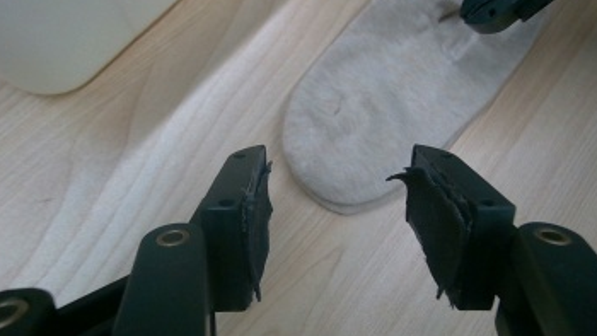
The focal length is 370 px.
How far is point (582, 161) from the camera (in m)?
0.204
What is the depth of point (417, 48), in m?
0.208
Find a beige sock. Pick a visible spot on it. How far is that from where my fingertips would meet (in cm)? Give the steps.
Where the fingertips would meet: at (345, 187), depth ≈ 11.2 cm
Beige sock: at (408, 74), depth ≈ 20.4 cm
Forward = object depth - fingertip depth = 20.4 - 11.2 = 9.2 cm
Right of the fingertips ≈ 4.3 cm
Down from the fingertips ≈ -6.1 cm
Straight-line distance = √(forward² + right² + down²) = √(9.2² + 4.3² + (-6.1)²) = 11.8 cm
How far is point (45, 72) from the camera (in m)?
0.161
